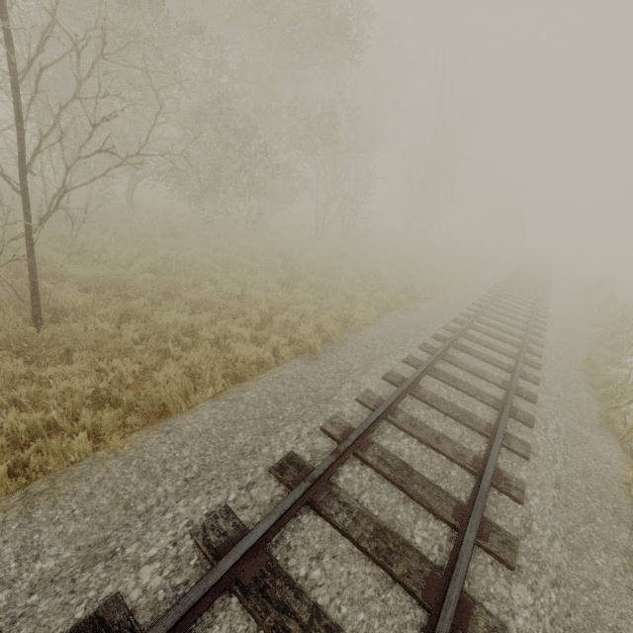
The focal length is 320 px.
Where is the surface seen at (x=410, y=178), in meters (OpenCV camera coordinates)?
(8.02, -11.71, 26.86)

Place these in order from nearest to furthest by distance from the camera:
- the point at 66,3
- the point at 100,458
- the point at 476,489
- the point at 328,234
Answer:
1. the point at 100,458
2. the point at 476,489
3. the point at 66,3
4. the point at 328,234

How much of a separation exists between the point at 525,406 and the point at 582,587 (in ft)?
10.6

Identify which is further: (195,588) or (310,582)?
(310,582)

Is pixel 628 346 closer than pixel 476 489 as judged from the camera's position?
No

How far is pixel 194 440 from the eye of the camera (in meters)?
3.98

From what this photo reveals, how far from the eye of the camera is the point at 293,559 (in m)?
2.86

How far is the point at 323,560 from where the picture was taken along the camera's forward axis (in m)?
2.92

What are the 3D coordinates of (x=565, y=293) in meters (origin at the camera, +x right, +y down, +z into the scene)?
(15.47, -1.45, 19.69)

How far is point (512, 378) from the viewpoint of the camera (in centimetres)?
670

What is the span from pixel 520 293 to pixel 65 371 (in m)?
18.1

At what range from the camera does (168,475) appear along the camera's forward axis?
138 inches

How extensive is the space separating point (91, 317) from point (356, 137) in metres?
16.5

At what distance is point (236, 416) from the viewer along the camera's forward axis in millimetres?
4500

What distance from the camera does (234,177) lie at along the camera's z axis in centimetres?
1263

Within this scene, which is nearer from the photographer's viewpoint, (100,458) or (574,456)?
(100,458)

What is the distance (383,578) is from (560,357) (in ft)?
30.2

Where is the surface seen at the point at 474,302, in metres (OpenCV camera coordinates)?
(6.09, -0.55, 12.23)

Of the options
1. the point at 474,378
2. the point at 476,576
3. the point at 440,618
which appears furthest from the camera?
the point at 474,378

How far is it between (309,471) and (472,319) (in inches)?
307

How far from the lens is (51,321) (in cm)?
656

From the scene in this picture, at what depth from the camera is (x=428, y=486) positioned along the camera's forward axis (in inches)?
152

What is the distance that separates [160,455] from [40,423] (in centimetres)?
167
